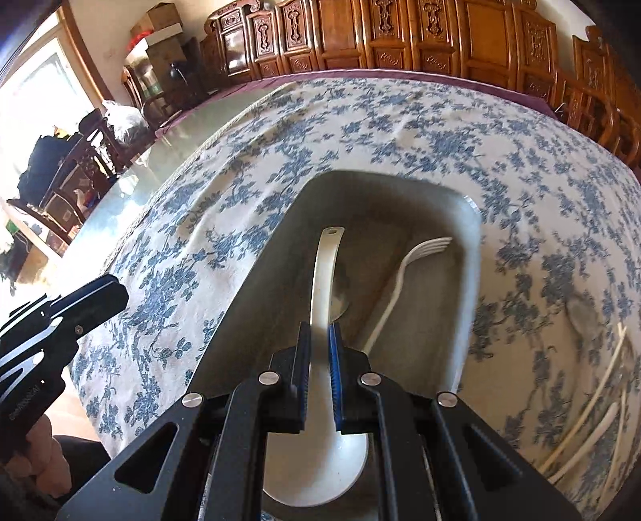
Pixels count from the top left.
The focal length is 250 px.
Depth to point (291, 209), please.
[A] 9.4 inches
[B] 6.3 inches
[B]
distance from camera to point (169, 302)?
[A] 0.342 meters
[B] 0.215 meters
[B]
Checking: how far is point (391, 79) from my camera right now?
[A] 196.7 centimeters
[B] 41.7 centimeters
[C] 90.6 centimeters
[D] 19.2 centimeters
[B]
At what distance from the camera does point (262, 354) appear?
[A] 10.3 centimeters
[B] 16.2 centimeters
[B]
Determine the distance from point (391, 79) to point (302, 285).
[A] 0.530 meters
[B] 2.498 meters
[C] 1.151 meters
[A]
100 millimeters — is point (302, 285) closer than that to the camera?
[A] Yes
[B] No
[B]
